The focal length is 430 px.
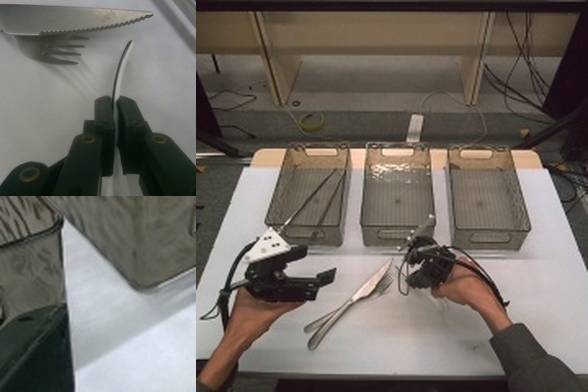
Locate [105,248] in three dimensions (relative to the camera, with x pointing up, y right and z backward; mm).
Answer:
(29, 6, -281)

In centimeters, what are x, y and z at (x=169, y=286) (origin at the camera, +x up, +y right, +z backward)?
(0.5, 4.6, -27.2)

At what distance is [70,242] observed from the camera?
30.1cm

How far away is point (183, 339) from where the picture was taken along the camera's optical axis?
24.4 cm

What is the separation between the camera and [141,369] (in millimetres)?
232

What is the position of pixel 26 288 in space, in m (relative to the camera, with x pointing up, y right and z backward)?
(0.003, -0.030, -0.206)

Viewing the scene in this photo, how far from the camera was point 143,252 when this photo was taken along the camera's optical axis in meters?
0.25

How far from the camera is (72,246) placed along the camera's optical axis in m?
0.30

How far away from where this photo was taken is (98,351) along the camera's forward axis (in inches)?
9.51

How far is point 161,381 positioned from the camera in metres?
0.23

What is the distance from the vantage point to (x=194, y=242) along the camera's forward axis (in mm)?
260

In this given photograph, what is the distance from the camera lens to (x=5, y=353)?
0.263ft
